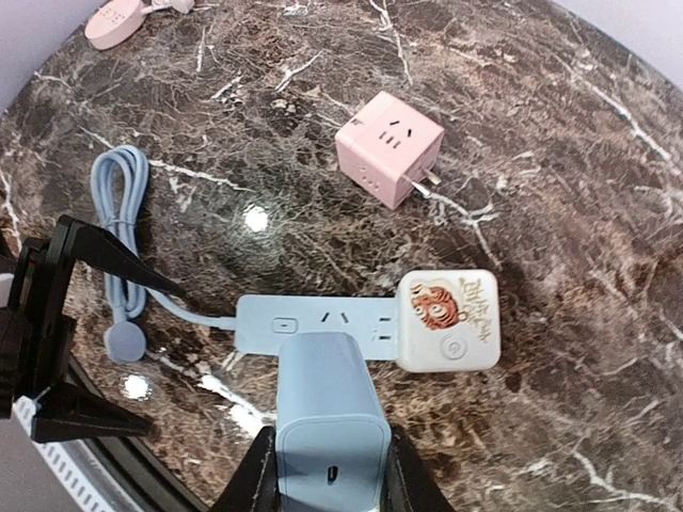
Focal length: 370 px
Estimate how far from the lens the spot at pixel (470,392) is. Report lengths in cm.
25.5cm

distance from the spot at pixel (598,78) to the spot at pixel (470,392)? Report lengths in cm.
38.0cm

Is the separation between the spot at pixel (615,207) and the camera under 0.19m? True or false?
false

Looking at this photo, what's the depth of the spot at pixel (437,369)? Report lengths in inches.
7.3in

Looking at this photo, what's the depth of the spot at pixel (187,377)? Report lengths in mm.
281mm

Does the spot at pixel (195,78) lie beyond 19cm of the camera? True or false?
true

